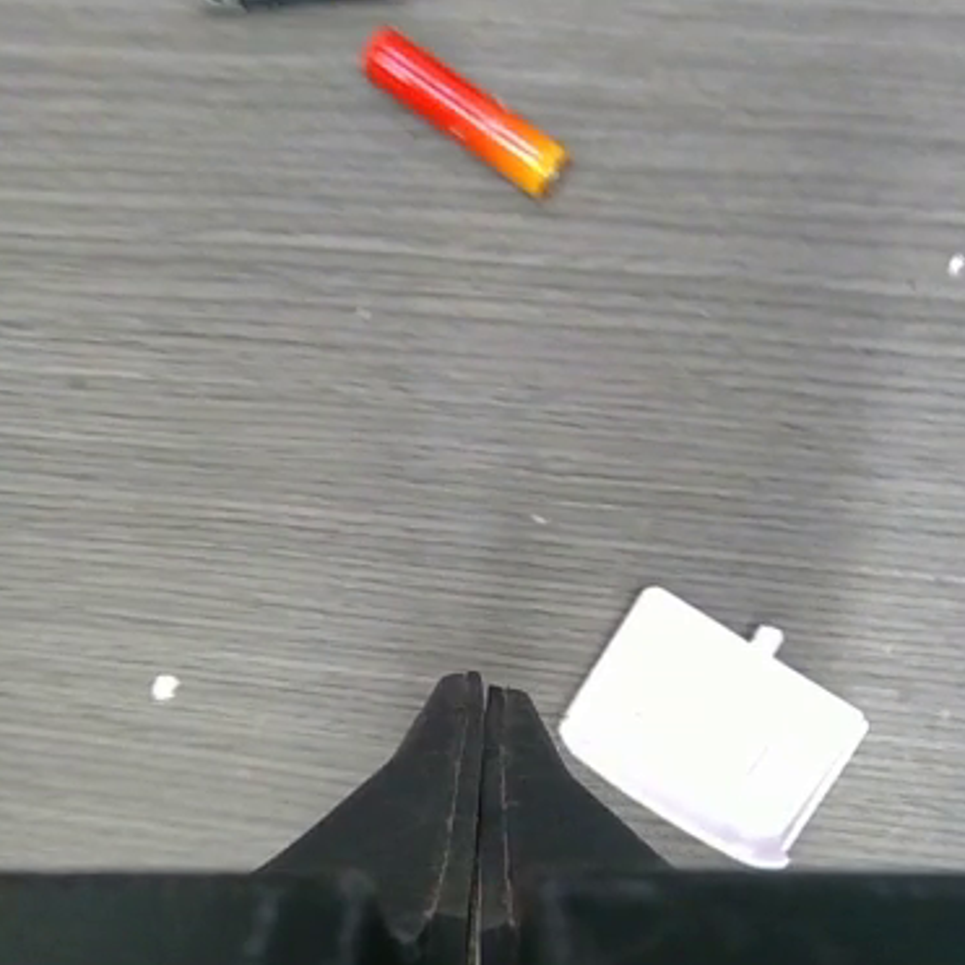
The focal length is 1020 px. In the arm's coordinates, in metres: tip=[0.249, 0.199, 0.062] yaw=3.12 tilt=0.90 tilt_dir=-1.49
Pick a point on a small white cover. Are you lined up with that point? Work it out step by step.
Small white cover: pixel (713, 727)
Spot straight below the gripper: (516, 685)
Gap right in the picture ≈ 0.037 m
Gap up in the picture ≈ -0.007 m
Picture right, in the arm's axes = (cos(yaw), sin(yaw)) = (cos(3.12), sin(3.12)) = (-1.000, 0.022)
Picture up, in the arm's axes = (-sin(yaw), cos(yaw)) = (-0.022, -1.000)
Move = gap right * picture right + gap up * picture up = 0.037 * (-1.000, 0.022) + (-0.007) * (-0.022, -1.000) = (-0.037, 0.008) m
Target = tip + move = (0.249, 0.199) + (-0.037, 0.008) = (0.212, 0.207) m
Length of the move = sqrt((-0.037)^2 + 0.008^2) = 0.038 m
Lined up (within 0.02 m)? 0.038 >= 0.02, so no
